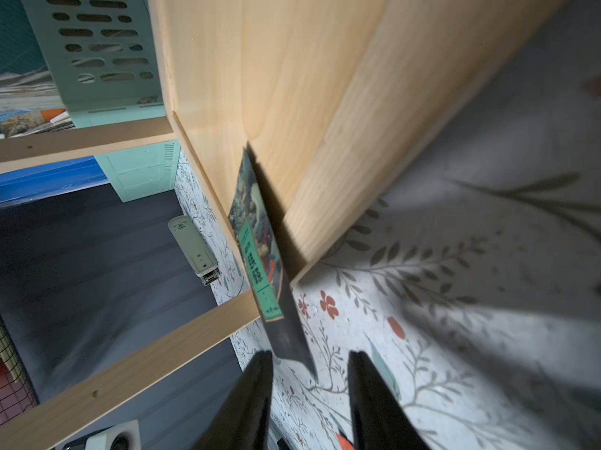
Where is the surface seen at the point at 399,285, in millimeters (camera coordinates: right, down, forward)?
(38, 21, 95)

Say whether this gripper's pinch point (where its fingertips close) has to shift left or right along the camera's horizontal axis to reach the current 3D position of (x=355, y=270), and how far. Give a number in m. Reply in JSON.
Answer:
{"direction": "right", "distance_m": 0.020}

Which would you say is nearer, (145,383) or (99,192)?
(145,383)

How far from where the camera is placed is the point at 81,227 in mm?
493

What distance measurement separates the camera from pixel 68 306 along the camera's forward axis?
48.0 centimetres

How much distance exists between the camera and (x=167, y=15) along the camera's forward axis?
0.144 meters

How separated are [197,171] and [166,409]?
0.561 metres

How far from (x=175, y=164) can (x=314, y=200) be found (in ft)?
1.237

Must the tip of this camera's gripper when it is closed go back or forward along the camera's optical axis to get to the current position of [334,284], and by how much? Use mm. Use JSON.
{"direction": "forward", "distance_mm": 37}

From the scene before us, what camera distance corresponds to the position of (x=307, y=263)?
0.095m

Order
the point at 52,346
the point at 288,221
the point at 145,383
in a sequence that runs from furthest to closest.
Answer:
1. the point at 52,346
2. the point at 145,383
3. the point at 288,221

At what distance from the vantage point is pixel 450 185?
0.067 meters

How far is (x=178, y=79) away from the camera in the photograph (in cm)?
16.6

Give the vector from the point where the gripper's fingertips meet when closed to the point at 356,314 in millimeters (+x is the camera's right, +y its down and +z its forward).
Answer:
(23, -8, 29)

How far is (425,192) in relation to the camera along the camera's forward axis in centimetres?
7.4

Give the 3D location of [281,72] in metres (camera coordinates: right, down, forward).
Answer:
(-0.005, -0.039, 0.070)

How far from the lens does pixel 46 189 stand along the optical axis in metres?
0.385

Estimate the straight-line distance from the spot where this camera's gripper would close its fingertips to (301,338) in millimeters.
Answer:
10

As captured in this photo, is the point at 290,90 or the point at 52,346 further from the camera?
the point at 52,346

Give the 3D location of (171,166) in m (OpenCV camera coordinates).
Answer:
(-0.196, -0.083, 0.394)

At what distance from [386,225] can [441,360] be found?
50 millimetres

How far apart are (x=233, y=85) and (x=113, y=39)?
19.9cm

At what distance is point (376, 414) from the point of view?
0.064 m

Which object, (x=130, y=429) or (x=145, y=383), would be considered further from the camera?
(x=130, y=429)

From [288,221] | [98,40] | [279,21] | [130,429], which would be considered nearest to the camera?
[279,21]

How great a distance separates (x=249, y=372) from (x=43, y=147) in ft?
0.697
